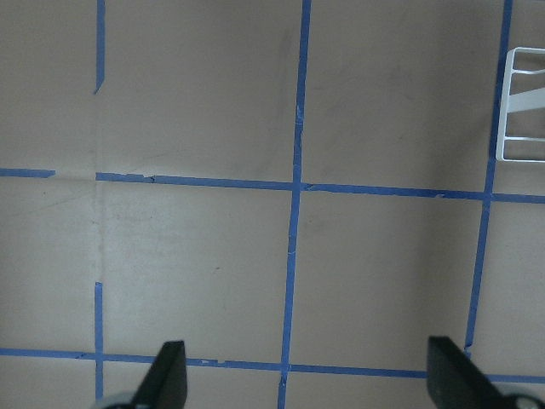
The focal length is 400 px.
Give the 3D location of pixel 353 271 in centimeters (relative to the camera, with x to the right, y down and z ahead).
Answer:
(10.2, 8.5, 50.6)

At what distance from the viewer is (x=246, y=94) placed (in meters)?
0.479

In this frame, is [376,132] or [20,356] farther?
[20,356]

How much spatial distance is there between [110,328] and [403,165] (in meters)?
0.430

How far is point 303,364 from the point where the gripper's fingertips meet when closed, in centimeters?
39.5

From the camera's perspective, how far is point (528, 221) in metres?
0.495

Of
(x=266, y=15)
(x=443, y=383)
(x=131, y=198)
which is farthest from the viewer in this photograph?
(x=131, y=198)

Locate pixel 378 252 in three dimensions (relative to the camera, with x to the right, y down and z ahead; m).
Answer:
(0.132, 0.061, 0.503)

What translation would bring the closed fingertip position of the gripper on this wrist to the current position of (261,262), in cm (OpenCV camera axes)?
(-2.9, 1.6, 34.6)

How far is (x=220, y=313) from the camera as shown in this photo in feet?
1.691

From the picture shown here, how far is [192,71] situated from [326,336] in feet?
1.227

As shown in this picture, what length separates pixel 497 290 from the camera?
508mm

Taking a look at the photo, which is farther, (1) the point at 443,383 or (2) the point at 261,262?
(2) the point at 261,262

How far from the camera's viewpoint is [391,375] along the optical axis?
52.4cm

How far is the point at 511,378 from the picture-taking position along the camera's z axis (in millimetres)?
523

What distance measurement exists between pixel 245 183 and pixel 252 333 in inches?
7.74

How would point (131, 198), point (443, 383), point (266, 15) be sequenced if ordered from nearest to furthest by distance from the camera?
point (443, 383) < point (266, 15) < point (131, 198)

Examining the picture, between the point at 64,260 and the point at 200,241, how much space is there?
0.178 meters

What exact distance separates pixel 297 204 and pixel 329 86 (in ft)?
0.487

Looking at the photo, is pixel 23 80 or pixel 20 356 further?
pixel 20 356

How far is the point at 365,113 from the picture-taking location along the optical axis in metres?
0.480

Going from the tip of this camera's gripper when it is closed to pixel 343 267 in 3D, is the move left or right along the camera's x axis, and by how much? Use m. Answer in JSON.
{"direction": "right", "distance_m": 0.077}

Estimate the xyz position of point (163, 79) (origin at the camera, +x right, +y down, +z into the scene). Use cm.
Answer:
(-13.3, -15.0, 47.7)

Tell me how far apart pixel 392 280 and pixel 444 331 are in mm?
98

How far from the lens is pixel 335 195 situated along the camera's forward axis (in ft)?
1.620

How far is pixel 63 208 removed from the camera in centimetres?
49.9

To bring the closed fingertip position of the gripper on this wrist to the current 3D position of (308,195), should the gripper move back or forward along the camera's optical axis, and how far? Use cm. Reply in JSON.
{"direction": "forward", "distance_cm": 33.4}
